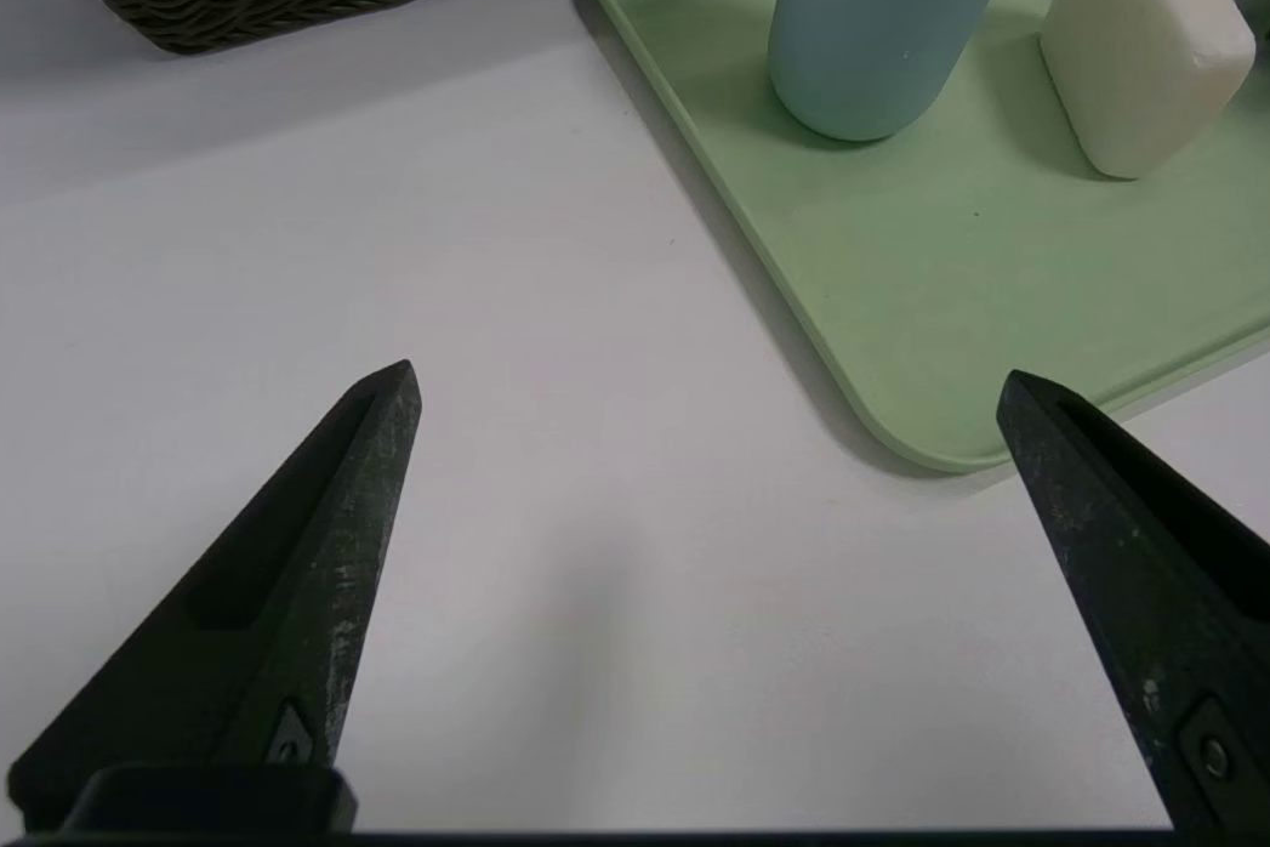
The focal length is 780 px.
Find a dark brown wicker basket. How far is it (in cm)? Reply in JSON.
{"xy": [201, 11], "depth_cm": 27.8}
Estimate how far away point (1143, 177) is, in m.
0.298
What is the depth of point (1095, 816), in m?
0.203
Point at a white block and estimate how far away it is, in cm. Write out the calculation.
Pixel: (1145, 35)
Edge pixels: (1052, 75), (1246, 75)
Apparent size = 1246 − 1052 = 194 px
Physical size ≈ 6.9 cm
Depth = focal length × physical size ÷ apparent size = 780 × 6.9 ÷ 194 = 27.7 cm
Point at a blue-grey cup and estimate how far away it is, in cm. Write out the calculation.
Pixel: (870, 29)
Edge pixels: (769, 57), (958, 57)
Apparent size = 958 − 769 = 189 px
Physical size ≈ 6.5 cm
Depth = focal length × physical size ÷ apparent size = 780 × 6.5 ÷ 189 = 26.8 cm
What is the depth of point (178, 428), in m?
0.233
